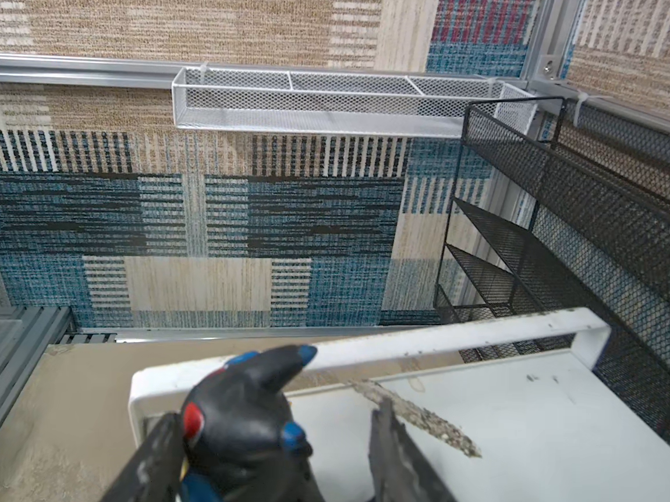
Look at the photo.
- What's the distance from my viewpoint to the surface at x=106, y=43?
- 46.4 centimetres.
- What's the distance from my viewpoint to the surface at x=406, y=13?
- 52.3 centimetres.
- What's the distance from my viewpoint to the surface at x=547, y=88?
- 54.3 centimetres.
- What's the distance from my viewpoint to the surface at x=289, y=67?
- 52.5 centimetres.
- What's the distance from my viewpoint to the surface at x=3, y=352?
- 56.5 centimetres.
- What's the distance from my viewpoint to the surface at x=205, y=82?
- 48.4 centimetres.
